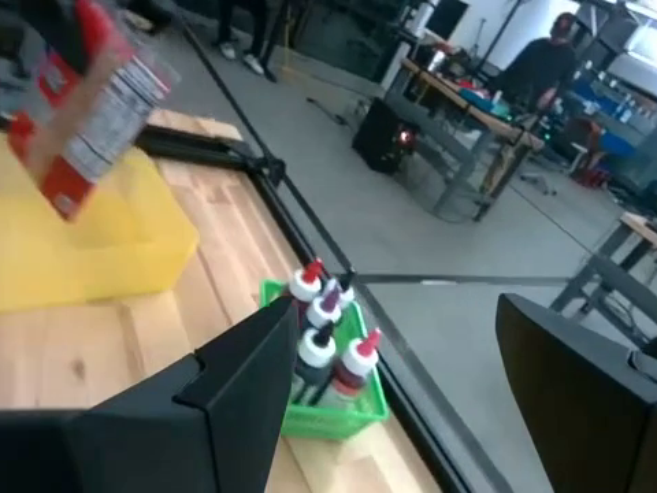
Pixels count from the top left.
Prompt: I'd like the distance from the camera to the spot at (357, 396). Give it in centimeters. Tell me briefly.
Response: 38.7 cm.

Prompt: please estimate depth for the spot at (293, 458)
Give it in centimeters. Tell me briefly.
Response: Around 38.0 cm.

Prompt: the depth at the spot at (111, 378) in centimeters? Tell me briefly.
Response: Maybe 37.4 cm.

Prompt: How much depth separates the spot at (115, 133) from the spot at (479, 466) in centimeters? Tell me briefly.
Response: Approximately 123.5 cm.

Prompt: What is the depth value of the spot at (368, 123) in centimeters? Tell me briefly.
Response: Depth: 374.8 cm.

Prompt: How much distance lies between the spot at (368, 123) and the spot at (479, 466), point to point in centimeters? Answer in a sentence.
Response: The distance is about 285.0 cm.

